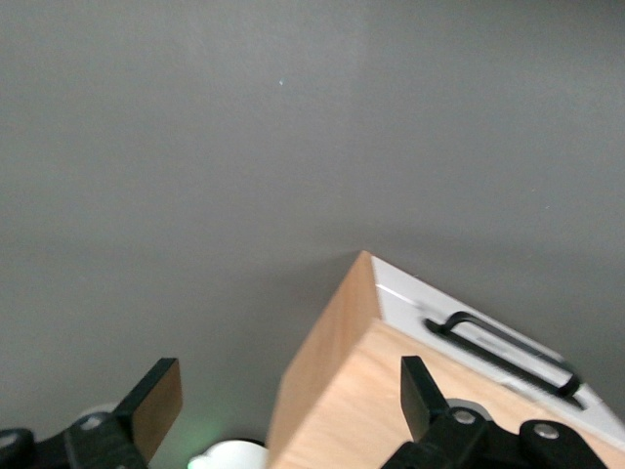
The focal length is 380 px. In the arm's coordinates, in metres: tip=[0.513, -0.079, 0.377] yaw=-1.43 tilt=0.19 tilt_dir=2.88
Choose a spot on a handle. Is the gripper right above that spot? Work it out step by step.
Handle: at (564, 391)
Spot straight below the gripper: (328, 210)
Offset right in the picture ≈ 0.266 m
Offset up in the picture ≈ -0.173 m
Picture right, in the arm's axes = (cos(yaw), sin(yaw)) = (cos(-1.43), sin(-1.43)) = (0.140, -0.990)
Picture up, in the arm's axes = (-sin(yaw), cos(yaw)) = (0.990, 0.140)
Move = offset right × picture right + offset up × picture up = 0.266 × (0.140, -0.990) + (-0.173) × (0.990, 0.140) = (-0.134, -0.288) m
Goal = tip + move = (0.513, -0.079) + (-0.134, -0.288) = (0.379, -0.367) m
Distance to move = √((-0.134)² + (-0.288)²) = 0.318 m
Lined up (within 0.02 m)? 0.318 ≥ 0.02, so no
